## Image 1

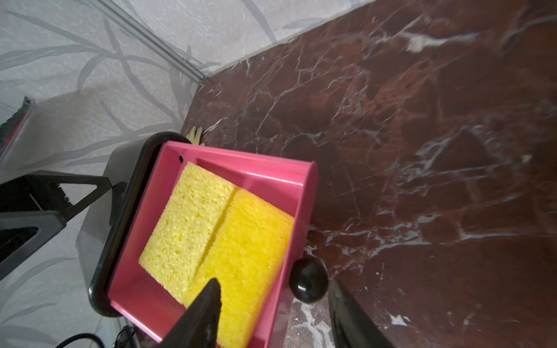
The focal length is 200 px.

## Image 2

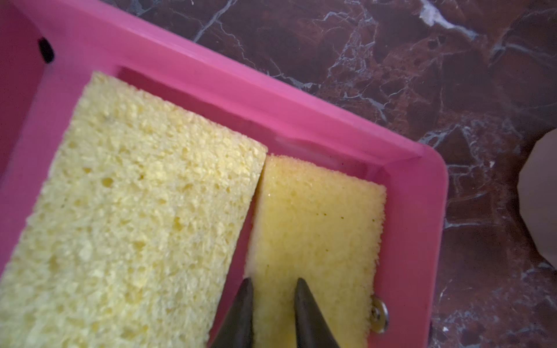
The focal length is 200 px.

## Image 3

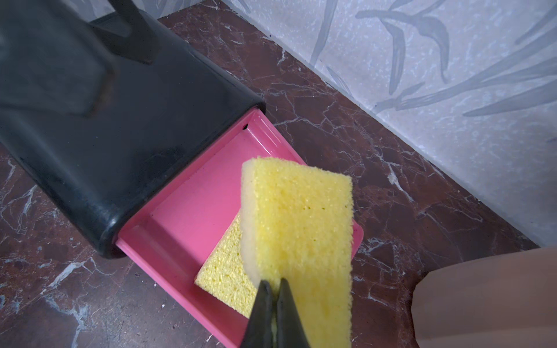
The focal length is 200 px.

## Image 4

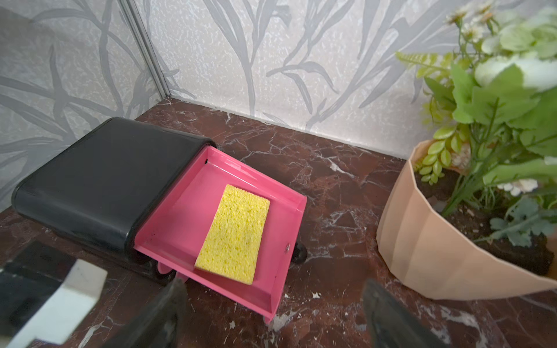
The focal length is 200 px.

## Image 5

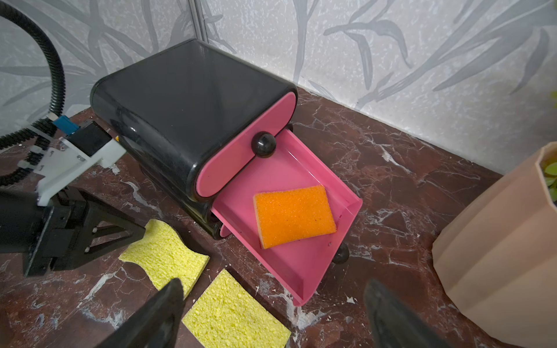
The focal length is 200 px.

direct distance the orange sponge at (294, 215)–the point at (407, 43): 42.0 cm.
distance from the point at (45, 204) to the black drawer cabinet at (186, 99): 16.7 cm.
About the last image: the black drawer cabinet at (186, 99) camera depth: 22.5 cm.
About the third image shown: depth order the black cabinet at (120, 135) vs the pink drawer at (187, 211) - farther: The pink drawer.
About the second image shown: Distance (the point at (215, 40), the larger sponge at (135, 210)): 22.6 cm.
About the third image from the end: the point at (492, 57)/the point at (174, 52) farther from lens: The point at (492, 57).
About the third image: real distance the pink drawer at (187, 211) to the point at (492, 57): 49.8 cm.
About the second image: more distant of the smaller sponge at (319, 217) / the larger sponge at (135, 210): The smaller sponge.
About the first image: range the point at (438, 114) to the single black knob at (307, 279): 21.1 cm.
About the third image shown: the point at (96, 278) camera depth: 27.2 cm.
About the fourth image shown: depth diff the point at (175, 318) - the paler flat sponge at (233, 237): -19.1 cm.
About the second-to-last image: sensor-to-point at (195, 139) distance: 30.2 cm.
